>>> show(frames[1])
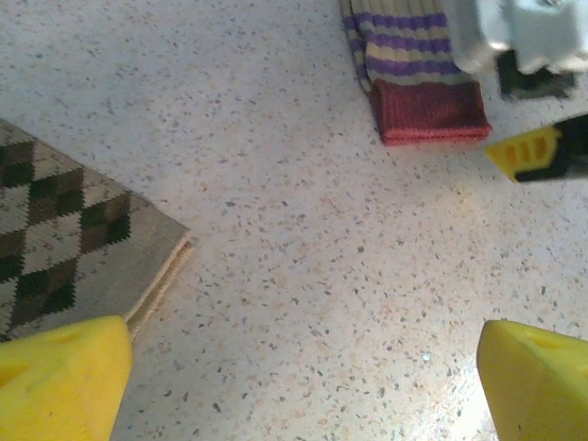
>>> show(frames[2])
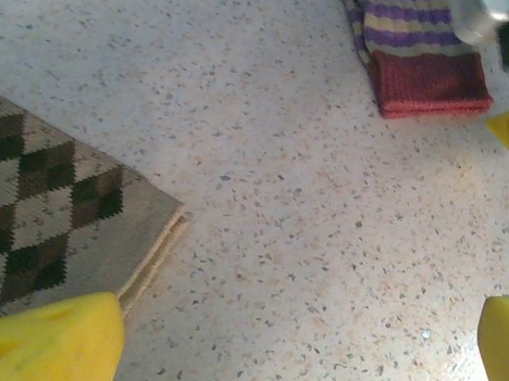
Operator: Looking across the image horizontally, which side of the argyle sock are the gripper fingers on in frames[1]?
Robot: Right.
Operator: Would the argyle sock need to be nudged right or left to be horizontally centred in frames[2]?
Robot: Right.
